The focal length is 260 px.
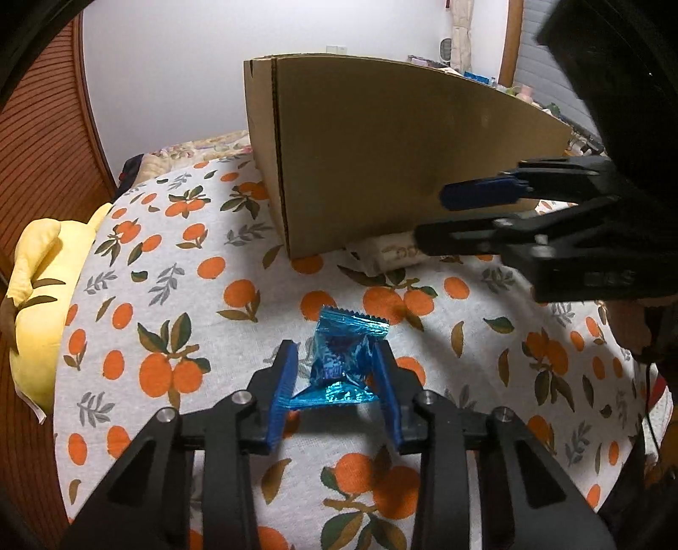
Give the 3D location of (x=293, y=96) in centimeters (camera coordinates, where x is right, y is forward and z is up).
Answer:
(-1.9, 8.9, 7.8)

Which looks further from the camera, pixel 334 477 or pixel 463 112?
pixel 463 112

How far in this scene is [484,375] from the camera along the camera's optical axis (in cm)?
12.1

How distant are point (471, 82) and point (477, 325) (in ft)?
0.48

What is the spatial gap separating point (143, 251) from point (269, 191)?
11.7cm

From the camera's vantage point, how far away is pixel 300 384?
11.7 centimetres

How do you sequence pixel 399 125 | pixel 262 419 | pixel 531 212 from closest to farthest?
pixel 262 419 < pixel 399 125 < pixel 531 212

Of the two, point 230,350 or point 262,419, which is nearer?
point 262,419

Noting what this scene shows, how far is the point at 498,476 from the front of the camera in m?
0.04

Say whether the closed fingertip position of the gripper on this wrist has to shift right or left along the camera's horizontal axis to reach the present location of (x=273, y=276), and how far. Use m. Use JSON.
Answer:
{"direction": "left", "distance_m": 0.039}

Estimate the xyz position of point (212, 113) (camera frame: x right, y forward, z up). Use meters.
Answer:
(-0.901, 1.434, 1.211)

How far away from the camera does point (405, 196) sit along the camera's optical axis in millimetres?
159

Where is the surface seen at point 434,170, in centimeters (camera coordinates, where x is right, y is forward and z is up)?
(6.3, 14.9, 7.1)

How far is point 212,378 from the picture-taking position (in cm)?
11.4

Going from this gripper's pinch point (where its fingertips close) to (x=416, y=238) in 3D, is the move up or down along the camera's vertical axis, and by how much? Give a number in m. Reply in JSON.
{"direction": "up", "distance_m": 0.056}

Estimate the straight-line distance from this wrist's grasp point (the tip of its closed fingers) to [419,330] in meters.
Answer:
0.05

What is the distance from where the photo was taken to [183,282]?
0.15 m

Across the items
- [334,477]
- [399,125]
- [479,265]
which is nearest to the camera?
[334,477]

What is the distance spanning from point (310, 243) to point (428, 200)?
0.09 m

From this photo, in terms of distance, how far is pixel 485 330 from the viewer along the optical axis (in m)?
0.14

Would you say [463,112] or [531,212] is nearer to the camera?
[463,112]

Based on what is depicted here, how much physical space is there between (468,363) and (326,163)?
0.13 metres

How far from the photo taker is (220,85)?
130.1 cm

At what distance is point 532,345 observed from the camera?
132 millimetres

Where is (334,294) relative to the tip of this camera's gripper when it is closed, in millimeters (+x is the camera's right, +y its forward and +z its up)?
(-1, 22, 27)

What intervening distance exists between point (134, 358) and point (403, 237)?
18.7 cm

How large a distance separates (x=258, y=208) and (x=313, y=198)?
0.09 meters
